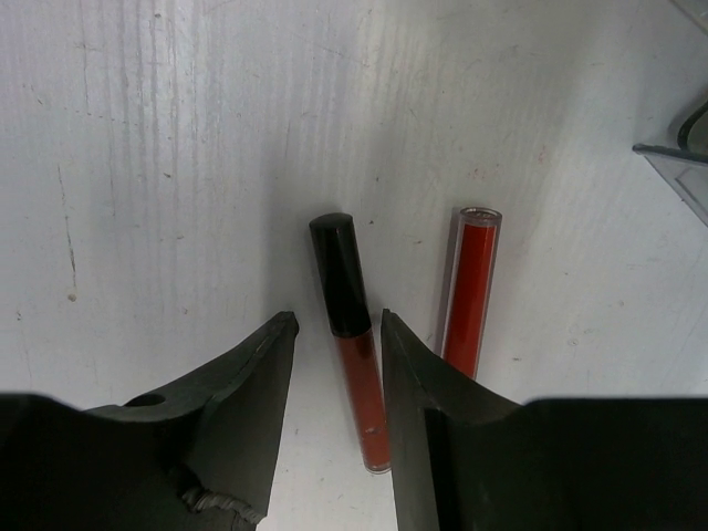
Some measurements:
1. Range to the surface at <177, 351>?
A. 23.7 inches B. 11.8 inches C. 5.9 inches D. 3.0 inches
C. 5.9 inches
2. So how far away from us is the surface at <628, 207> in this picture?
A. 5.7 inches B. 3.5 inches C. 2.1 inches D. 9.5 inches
A. 5.7 inches
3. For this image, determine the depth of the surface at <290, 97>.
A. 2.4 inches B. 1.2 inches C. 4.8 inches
C. 4.8 inches
